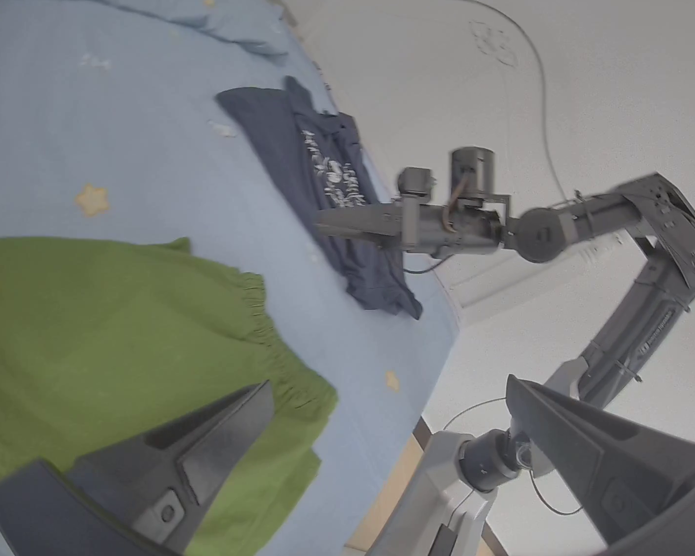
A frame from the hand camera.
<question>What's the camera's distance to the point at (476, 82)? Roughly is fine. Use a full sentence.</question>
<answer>The estimated depth of the point at (476, 82) from the camera is 56 centimetres.</answer>
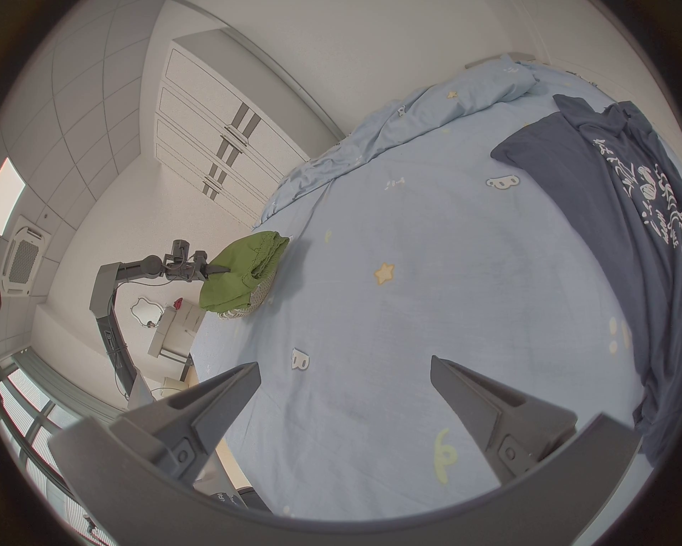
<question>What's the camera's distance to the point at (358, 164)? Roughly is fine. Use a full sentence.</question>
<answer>The estimated depth of the point at (358, 164) from the camera is 58 centimetres.</answer>
